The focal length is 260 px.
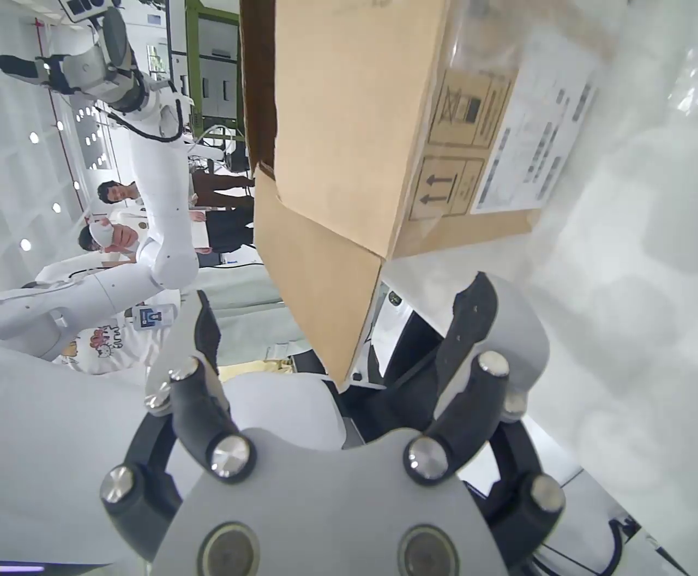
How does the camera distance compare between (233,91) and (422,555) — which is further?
(233,91)

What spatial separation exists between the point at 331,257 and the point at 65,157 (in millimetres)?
6988

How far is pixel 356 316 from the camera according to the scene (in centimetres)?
18.2

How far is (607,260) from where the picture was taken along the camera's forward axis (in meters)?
0.173

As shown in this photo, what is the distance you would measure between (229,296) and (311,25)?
824mm

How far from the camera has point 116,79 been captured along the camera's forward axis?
0.297 metres

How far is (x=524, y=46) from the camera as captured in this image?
11.3 cm

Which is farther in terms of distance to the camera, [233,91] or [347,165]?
[233,91]

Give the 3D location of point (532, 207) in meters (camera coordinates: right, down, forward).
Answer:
(0.155, -0.059, 0.199)

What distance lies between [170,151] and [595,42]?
0.561 m

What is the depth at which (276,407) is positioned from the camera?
0.406 m

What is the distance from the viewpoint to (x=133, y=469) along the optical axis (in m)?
0.061

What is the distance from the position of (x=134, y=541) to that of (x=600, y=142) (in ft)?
0.976

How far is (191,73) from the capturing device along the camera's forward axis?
1.357 metres

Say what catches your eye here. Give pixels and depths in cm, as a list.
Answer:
- box [350,137]: 14.4 cm

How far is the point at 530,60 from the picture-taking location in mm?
120

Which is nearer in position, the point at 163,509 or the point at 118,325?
the point at 163,509

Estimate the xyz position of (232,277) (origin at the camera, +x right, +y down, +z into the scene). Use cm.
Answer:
(-36.2, -1.1, 89.0)
